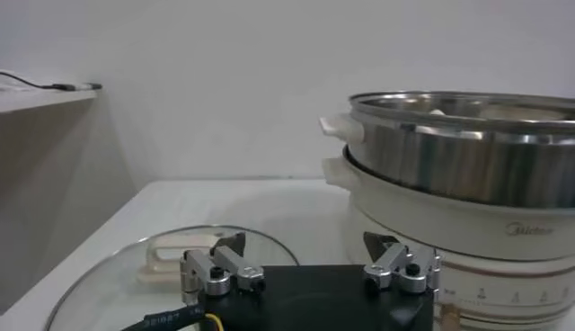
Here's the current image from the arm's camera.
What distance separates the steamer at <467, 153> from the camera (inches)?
Around 9.8 inches.
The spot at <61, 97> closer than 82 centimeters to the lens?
Yes.
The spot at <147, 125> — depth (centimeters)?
Around 65.7 centimeters.
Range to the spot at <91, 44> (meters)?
Around 0.601 meters.
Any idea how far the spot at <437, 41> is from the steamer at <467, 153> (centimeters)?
Around 47.6 centimeters.
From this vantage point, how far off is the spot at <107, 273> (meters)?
Around 0.384 meters.
